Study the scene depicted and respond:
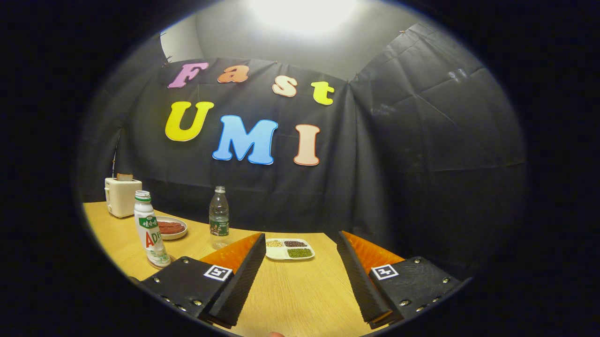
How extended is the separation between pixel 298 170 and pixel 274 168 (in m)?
0.152

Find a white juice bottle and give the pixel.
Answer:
(151, 229)

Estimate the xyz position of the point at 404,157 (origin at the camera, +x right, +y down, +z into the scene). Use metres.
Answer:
(0.514, -0.103, 0.672)

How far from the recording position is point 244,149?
82.6 centimetres

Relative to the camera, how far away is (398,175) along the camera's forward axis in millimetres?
701

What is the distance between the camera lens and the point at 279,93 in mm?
938

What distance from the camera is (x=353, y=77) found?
1.229 meters

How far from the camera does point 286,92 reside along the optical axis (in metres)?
0.961

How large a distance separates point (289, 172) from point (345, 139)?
467 millimetres

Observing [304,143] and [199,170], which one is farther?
[304,143]

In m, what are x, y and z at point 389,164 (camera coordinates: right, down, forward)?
(0.476, -0.064, 0.773)

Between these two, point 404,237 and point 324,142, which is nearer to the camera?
point 404,237

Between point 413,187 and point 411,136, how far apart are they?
29.6cm

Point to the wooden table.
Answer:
(300,290)

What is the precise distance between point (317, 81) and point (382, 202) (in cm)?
118.7

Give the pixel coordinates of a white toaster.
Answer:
[122, 196]

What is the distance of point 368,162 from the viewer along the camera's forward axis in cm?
91.3

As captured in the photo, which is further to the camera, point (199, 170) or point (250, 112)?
point (250, 112)

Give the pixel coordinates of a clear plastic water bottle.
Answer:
(219, 217)

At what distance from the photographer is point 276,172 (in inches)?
34.95

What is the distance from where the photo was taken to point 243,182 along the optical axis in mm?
807

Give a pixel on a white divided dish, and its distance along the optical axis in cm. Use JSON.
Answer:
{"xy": [289, 249], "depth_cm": 42.1}
